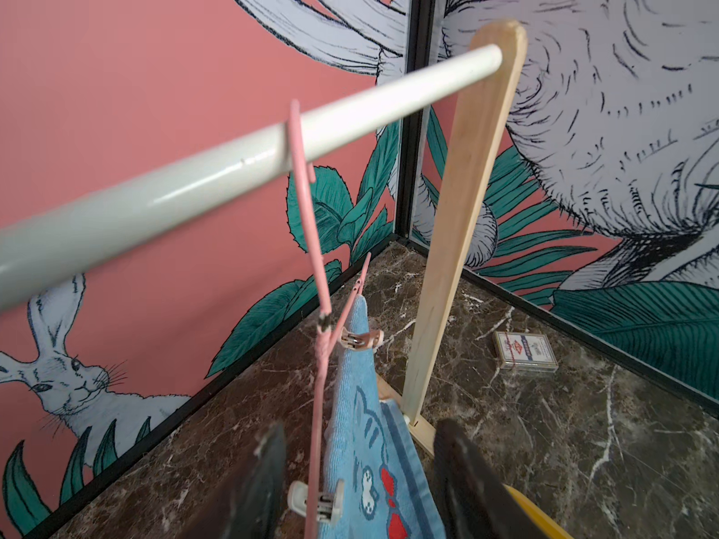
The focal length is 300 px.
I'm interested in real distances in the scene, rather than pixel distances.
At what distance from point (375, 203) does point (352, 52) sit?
284 mm

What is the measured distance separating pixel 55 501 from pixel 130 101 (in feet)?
1.653

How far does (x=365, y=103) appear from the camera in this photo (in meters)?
0.101

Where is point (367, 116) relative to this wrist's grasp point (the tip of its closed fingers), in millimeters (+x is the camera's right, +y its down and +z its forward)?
(4, -97, 5)

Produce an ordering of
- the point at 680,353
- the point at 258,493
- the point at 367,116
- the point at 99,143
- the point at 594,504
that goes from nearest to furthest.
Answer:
the point at 258,493 < the point at 367,116 < the point at 99,143 < the point at 594,504 < the point at 680,353

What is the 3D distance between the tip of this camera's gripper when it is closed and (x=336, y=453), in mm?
151

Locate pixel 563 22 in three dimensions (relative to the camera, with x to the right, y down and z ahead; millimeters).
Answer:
(289, -329, 424)

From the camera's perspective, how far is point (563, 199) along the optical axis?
1.748 feet

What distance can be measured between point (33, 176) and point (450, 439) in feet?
1.284

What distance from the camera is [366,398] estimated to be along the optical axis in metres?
0.328

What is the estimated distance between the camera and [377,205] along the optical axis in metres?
0.693

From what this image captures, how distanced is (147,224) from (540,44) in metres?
0.593

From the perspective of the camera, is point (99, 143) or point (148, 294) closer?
point (99, 143)

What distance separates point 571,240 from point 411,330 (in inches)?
12.96

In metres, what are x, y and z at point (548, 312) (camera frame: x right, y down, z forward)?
(0.405, 0.085, 0.655)

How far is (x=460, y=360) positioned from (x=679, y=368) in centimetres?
38.3

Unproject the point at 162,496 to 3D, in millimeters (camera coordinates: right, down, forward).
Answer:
(-264, 284, 405)

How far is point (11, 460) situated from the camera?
0.349 meters

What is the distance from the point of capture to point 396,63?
0.543 m

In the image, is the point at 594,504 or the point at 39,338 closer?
the point at 39,338

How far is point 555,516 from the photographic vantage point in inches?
15.36

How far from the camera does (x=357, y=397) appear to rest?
286 mm

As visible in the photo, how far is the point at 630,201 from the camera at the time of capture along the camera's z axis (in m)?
0.468

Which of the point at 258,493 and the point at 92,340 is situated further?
the point at 92,340

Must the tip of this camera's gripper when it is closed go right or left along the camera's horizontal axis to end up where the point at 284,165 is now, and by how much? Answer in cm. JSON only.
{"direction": "left", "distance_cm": 2.0}

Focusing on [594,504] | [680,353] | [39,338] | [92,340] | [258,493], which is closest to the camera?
[258,493]

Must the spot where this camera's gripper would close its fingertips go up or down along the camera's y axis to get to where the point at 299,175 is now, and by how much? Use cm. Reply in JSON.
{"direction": "up", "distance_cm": 7.3}
